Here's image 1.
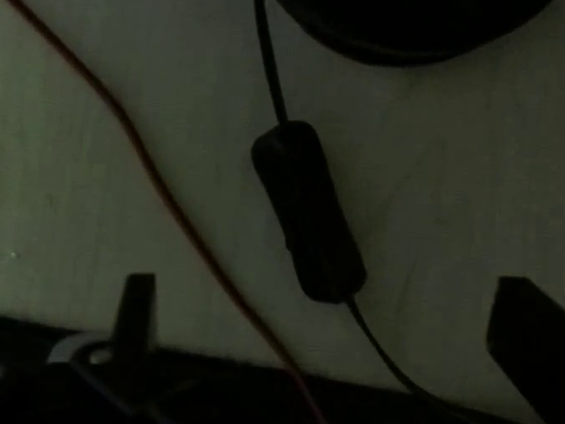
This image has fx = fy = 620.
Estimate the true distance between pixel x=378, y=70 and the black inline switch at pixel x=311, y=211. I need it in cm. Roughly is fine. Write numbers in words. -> six centimetres
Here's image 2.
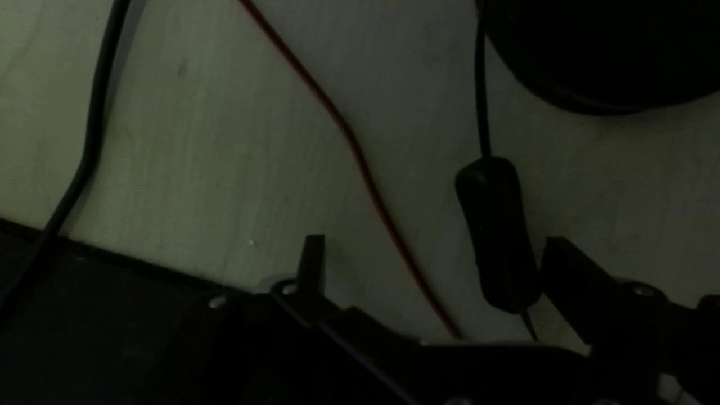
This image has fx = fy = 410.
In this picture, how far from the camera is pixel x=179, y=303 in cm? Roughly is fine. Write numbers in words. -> sixteen centimetres
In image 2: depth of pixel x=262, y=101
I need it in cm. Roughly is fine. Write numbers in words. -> fifteen centimetres
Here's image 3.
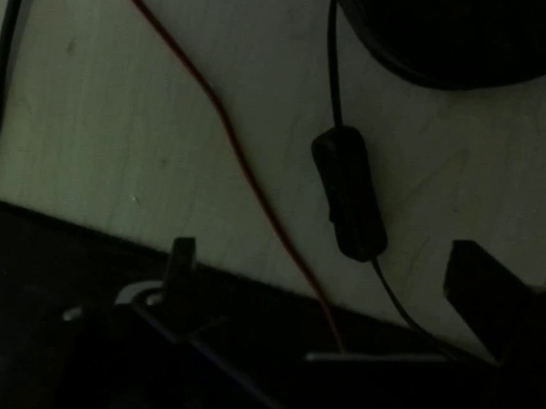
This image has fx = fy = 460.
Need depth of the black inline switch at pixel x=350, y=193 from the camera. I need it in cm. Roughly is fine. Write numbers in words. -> nineteen centimetres
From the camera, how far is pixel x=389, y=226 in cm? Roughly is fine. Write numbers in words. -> twenty-two centimetres
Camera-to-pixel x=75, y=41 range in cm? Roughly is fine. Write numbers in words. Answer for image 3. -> eighteen centimetres
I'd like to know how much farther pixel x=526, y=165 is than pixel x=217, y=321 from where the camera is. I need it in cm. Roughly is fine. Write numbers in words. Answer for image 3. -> twelve centimetres
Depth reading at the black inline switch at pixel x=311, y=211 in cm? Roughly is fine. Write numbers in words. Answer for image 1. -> nineteen centimetres
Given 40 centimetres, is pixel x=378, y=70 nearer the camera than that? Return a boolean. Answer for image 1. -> true
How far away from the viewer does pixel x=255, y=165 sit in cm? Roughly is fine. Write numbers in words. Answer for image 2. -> fifteen centimetres
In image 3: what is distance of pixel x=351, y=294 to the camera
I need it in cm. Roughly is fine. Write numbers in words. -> twenty-three centimetres
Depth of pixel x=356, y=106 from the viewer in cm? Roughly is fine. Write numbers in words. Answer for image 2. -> fifteen centimetres
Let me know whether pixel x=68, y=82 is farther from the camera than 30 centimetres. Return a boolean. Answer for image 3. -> false
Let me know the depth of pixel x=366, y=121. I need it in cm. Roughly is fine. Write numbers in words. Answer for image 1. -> twenty-one centimetres
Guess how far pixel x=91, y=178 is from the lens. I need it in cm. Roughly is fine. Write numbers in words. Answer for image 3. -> twenty centimetres
